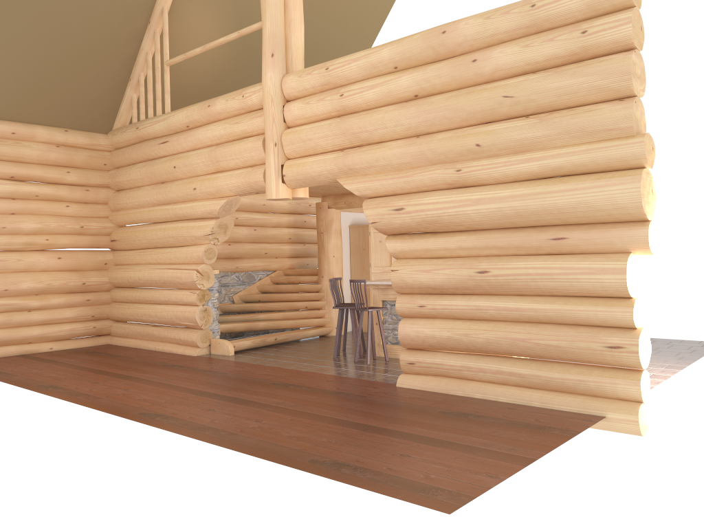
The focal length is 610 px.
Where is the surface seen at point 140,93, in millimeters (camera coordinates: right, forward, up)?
(-4233, 12209, 3421)

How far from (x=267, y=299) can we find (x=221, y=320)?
1399 mm

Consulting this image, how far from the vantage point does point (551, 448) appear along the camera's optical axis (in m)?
5.14

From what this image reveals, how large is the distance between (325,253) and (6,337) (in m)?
6.34

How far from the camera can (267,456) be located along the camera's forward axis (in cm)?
511

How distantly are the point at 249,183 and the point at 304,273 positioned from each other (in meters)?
4.32

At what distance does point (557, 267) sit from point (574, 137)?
4.48 ft

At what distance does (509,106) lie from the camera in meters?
6.83

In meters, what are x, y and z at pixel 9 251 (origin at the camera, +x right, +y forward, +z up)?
(-6.46, 11.51, 0.24)

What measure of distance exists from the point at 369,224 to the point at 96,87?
6499 mm

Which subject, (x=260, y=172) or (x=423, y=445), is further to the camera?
(x=260, y=172)

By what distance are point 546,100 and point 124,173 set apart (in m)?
8.83

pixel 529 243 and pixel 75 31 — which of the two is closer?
pixel 529 243

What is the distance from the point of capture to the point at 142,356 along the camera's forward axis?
1091cm

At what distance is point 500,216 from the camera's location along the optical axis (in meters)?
6.86

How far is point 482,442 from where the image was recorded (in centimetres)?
536

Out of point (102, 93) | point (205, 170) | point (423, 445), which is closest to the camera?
point (423, 445)

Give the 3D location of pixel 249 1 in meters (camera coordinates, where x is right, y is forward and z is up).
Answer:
(-2.16, 12.84, 5.52)

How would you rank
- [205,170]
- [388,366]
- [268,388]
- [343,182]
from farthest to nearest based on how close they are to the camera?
[205,170] > [388,366] > [343,182] > [268,388]

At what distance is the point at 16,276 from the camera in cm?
1143

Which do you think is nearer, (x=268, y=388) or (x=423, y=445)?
(x=423, y=445)

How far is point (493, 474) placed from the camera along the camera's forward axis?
456cm

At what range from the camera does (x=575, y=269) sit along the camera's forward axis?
20.7 feet
